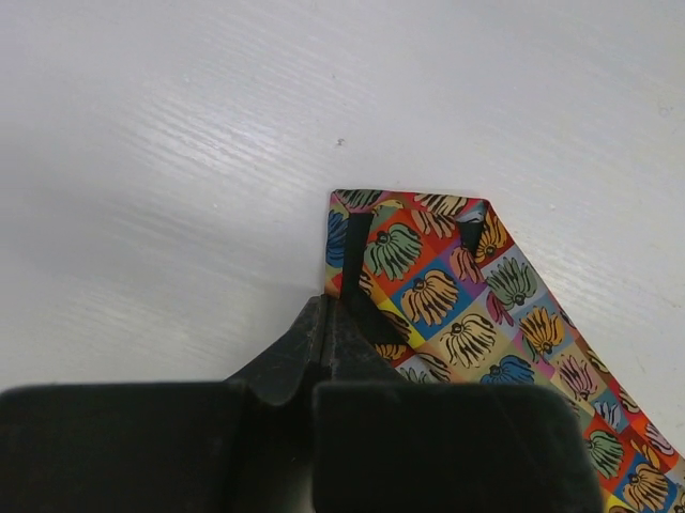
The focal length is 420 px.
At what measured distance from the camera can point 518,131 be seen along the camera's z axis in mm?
149

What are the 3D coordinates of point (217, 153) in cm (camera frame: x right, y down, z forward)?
(-4.4, -3.7, 14.3)

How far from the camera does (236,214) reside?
5.73 inches

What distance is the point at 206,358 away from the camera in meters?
0.149

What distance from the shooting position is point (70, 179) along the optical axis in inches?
5.53

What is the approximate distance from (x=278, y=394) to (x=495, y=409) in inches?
1.73

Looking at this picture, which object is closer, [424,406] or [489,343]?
[424,406]

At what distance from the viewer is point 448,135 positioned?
148 millimetres

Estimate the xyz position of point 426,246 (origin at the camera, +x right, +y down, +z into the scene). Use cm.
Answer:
(2.8, -0.6, 14.7)

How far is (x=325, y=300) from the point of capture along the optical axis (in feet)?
0.466

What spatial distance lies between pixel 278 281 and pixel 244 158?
44 millimetres

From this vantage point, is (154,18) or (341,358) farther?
(154,18)

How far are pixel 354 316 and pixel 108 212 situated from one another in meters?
0.092

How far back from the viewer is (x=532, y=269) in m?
0.152

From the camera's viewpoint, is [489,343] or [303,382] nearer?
[303,382]

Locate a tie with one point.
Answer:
(460, 310)

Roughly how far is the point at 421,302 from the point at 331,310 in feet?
0.114

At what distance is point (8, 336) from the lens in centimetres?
14.4
